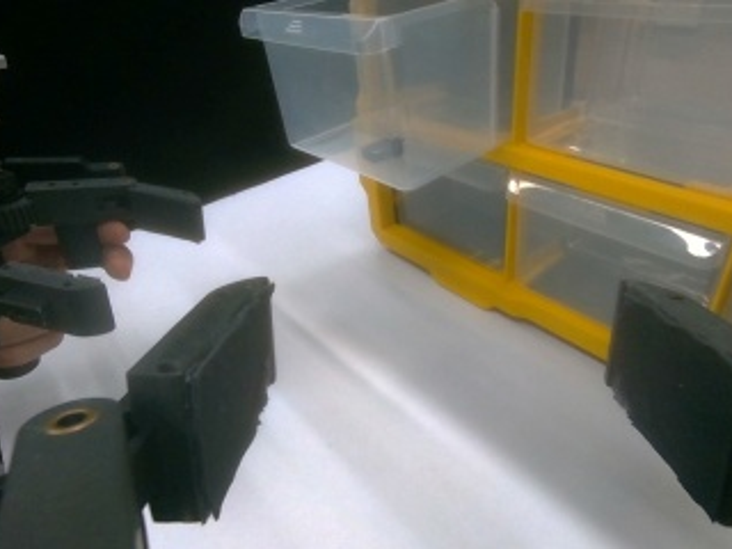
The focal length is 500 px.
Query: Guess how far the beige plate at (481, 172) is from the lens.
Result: The camera can't see the beige plate from here.
Query: Camera-to-drawer floor at (412, 168) range?
Result: approximately 9.5 inches
